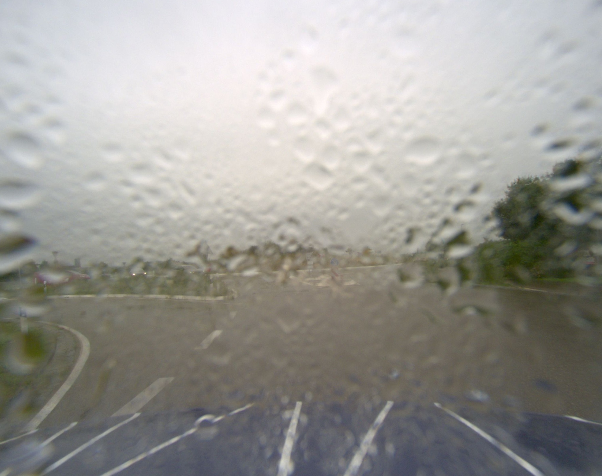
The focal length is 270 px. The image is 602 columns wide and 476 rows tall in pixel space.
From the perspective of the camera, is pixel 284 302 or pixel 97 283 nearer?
pixel 284 302

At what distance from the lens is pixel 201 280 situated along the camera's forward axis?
67.2ft

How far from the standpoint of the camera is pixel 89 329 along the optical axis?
867 cm

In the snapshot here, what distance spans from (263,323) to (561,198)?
47.8 ft

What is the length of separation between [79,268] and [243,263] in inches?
861

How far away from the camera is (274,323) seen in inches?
303

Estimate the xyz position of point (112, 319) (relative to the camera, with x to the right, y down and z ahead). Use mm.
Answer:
(-7463, 3241, 10287)

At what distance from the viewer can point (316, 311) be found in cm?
905

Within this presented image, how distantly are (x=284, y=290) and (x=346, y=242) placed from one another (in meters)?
4.86

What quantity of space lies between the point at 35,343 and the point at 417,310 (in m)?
10.7

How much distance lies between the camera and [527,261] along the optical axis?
16.4 meters

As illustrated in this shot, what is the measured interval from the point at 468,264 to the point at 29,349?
25735 millimetres

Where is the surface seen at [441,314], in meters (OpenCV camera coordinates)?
(4.02, 2.20, 7.55)

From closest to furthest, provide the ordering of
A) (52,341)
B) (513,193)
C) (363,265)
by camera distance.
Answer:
(52,341) < (513,193) < (363,265)

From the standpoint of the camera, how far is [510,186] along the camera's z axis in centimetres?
2008

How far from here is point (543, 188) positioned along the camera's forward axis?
1422 cm

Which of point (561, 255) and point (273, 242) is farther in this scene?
point (273, 242)

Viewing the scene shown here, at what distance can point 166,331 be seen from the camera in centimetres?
767

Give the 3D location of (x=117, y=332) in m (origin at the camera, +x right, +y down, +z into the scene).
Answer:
(-5.61, 2.89, 7.93)

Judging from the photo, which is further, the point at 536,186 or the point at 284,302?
the point at 536,186

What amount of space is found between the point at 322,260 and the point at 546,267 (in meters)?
23.8

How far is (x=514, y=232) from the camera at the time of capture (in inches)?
747

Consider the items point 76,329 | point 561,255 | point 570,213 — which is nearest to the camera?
point 76,329
